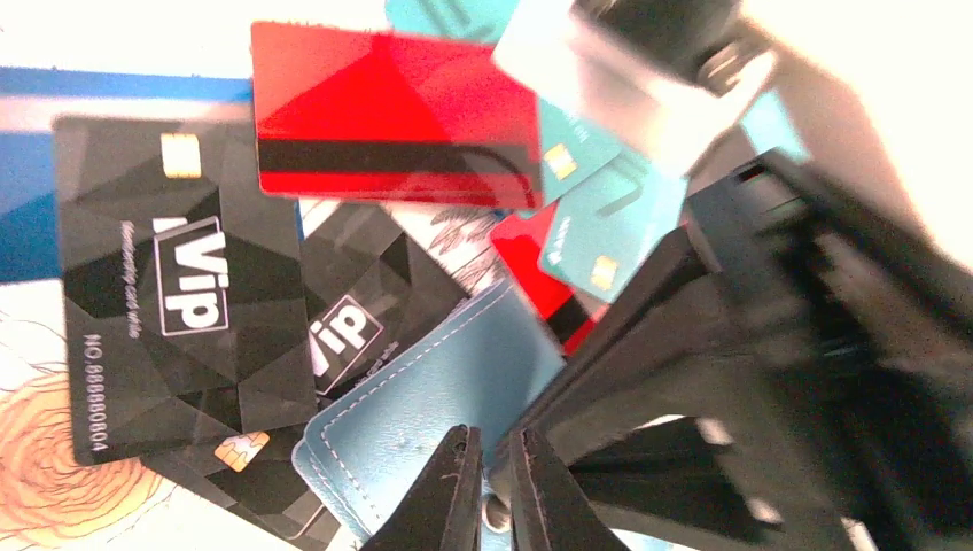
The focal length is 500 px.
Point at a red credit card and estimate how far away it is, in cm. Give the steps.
Location: (396, 121)
Opposite edges: (255, 107), (538, 124)
Size in the image = sqrt((538 - 255)^2 + (124 - 107)^2) = 284 px
Real size: about 9.1 cm
Distance from the camera = focal length * real size / size in the image = 500 * 9.1 / 284 = 16.0 cm
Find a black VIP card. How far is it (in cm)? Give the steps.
Location: (187, 315)
Opposite edges: (173, 121), (195, 442)
Size in the image = sqrt((195 - 173)^2 + (442 - 121)^2) = 322 px
Real size: about 8.4 cm
Distance from the camera = focal length * real size / size in the image = 500 * 8.4 / 322 = 13.0 cm
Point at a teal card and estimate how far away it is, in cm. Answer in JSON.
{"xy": [616, 212], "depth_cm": 18.9}
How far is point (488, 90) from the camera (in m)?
0.17
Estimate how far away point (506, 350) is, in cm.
14.7
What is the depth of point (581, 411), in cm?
10.4
